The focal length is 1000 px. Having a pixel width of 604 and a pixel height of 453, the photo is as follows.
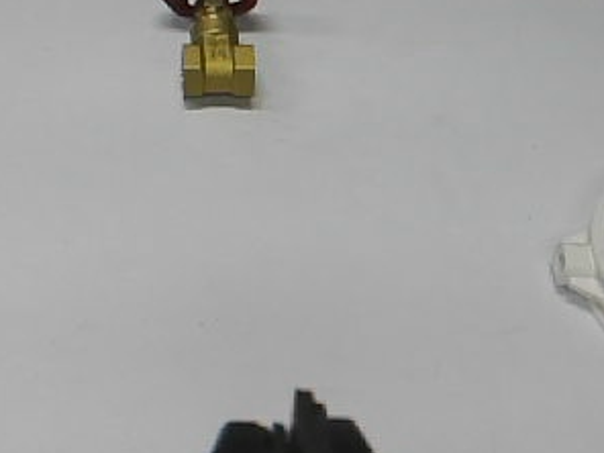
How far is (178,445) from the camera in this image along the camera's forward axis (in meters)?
0.348

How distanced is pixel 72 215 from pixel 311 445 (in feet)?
1.038

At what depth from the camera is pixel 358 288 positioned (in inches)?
15.86

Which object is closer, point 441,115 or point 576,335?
point 576,335

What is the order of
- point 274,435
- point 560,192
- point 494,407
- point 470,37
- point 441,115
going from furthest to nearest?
point 470,37 → point 441,115 → point 560,192 → point 494,407 → point 274,435

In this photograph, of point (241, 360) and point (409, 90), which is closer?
point (241, 360)

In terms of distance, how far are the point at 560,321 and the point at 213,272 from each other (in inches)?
5.52

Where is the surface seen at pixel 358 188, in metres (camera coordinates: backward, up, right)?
(-0.441, 0.017, 0.025)

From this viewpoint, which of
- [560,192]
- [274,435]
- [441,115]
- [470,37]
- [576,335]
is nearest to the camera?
[274,435]

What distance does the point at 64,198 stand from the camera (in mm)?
421

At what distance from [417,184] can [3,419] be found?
0.203 m

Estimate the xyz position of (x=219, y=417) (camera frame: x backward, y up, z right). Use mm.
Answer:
(-357, -69, -30)

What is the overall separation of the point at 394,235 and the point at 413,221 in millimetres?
12

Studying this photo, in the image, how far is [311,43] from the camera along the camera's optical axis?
505mm

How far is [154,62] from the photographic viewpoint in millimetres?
487

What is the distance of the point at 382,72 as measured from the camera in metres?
0.495

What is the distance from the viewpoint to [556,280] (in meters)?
0.415

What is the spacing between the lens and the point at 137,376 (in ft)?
1.200

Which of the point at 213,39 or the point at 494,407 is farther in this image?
the point at 213,39

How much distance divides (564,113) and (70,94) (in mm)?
234

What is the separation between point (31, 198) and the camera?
0.419m

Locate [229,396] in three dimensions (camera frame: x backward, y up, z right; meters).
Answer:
(-0.363, -0.062, -0.026)

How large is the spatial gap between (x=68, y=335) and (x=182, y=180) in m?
0.093
